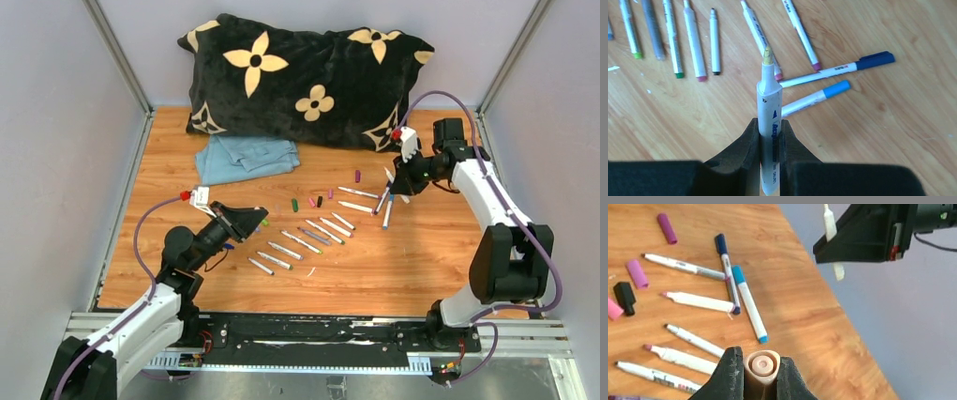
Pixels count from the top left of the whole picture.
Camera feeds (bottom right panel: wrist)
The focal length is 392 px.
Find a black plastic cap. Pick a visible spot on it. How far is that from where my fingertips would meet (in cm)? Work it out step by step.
Where the fingertips would meet: pixel (761, 361), depth ≈ 14.9 cm
Black plastic cap: pixel (624, 297), depth ≈ 36.7 cm
Forward = object depth - fingertip depth = 36.7 - 14.9 = 21.8 cm
Right of the fingertips ≈ -13.0 cm
Down from the fingertips ≈ -3.3 cm
Distance = sqrt(forward^2 + right^2 + down^2) = sqrt(21.8^2 + (-13.0)^2 + (-3.3)^2) = 25.6 cm
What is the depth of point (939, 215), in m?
0.429
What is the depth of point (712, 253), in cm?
55.0
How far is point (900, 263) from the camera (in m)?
0.809
